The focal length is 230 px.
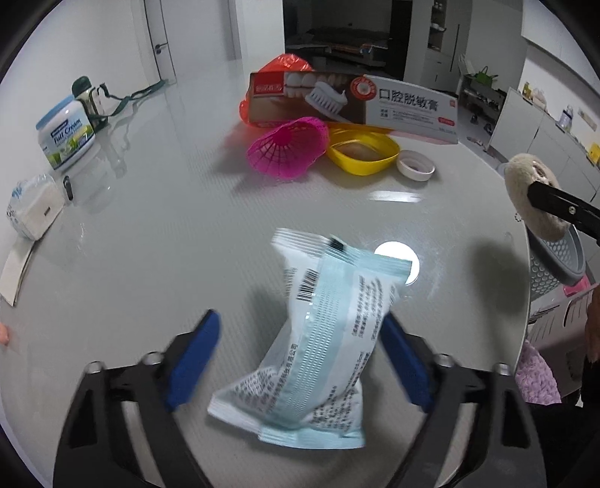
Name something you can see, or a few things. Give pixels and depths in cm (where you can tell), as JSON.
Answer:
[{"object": "grey table", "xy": [169, 244], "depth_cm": 16.3}, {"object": "toy", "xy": [520, 179]}]

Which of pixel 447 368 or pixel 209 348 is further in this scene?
pixel 209 348

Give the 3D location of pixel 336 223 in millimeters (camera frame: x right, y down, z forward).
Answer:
(27, -21, 170)

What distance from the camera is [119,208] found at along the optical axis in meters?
0.19

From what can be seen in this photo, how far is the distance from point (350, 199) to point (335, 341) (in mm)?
131

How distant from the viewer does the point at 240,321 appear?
0.13 m

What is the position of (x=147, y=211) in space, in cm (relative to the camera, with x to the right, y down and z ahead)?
(-14.8, -3.9, 18.6)

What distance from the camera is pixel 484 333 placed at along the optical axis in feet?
0.38

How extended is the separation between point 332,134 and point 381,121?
5.9 centimetres

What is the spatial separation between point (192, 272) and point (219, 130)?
21.7cm

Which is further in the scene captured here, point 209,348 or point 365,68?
point 365,68

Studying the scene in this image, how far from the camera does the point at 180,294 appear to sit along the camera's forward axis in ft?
0.46

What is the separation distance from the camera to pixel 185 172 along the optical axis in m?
0.22

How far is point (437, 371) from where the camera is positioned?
64 mm

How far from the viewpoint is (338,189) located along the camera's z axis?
7.52 inches

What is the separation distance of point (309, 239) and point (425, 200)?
0.14m

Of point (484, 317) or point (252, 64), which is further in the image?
point (252, 64)

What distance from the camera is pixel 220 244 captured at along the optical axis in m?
0.16
